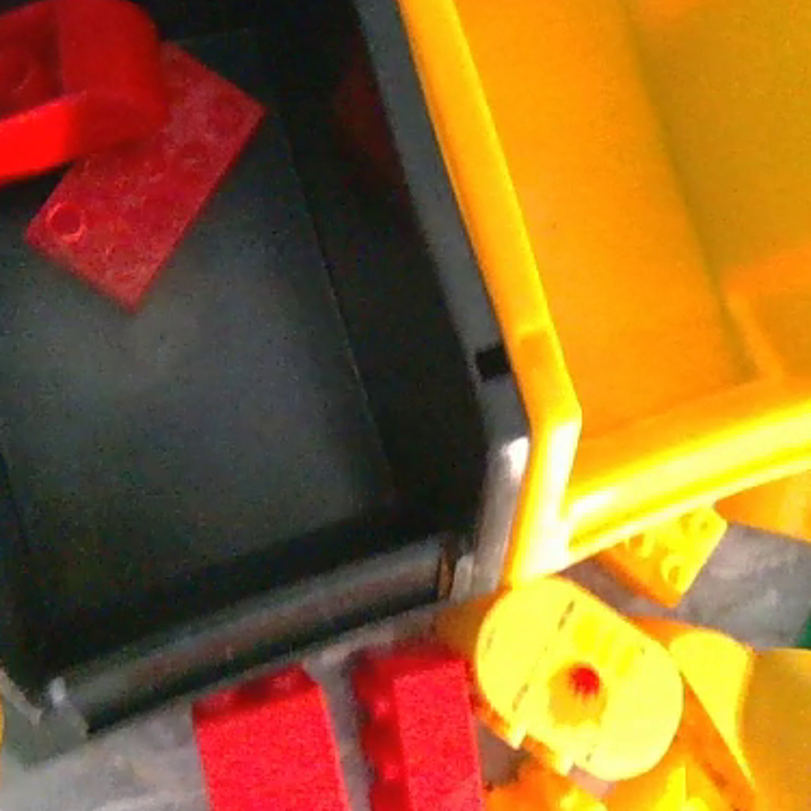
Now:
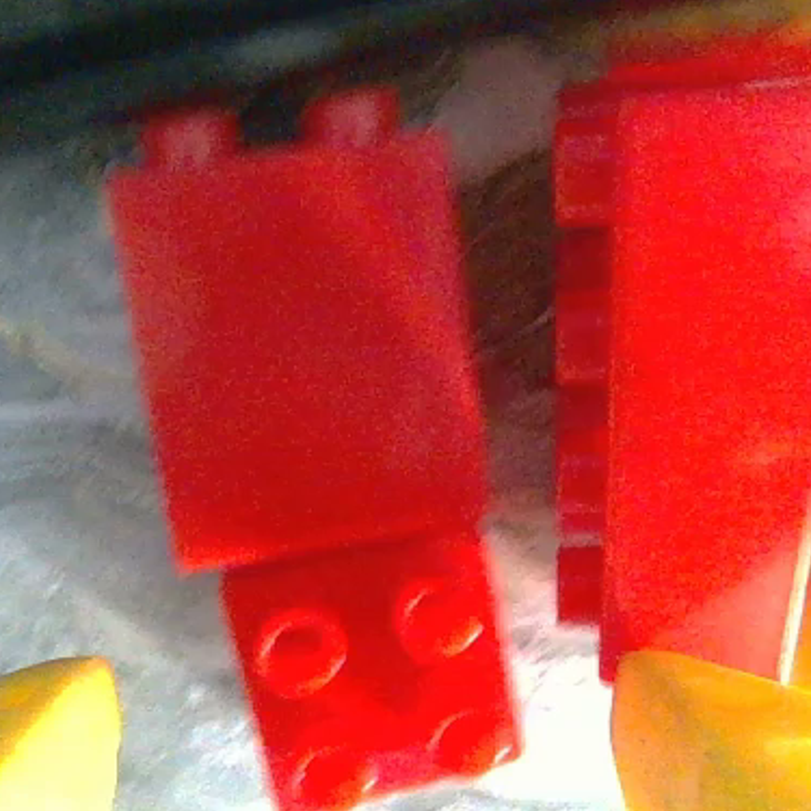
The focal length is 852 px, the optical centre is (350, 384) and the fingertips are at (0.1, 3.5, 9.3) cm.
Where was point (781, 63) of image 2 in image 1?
[434, 662]
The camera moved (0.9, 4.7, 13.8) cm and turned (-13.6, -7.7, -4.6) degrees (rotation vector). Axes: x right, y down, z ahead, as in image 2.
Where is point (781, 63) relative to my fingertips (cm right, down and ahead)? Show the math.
Same point in image 1: (434, 662)
Lens distortion: small
Corrected for the turn = (434, 662) rotated by (13.6, 7.7, 4.6) degrees = (531, 464)
Shift in y = 464 - 63 = 401 px
Pixels from centre = 464 - 384 = 80 px
Depth = (focal length * move down - pixels from centre * move ahead) / shift = (852 * 4.7 - 80 * 13.8) / 401 = (4004.4 - 1104) / 401 = 2900.4 / 401 = 7.2 cm
Right of the camera = (x - centre x) * depth / focal length = (781 - 350) * 7.2 / 852 = 3.6 cm
Down from the camera = (y - centre y) * depth / focal length = (63 - 384) * 7.2 / 852 = -2.7 cm
Offset = (right, down, depth) - fingertips = (3.6, -2.7, 7.2) - (0.1, 3.5, 9.3) = (3.5, -6.2, -2.1) cm
Is that point where the fingertips would close? no
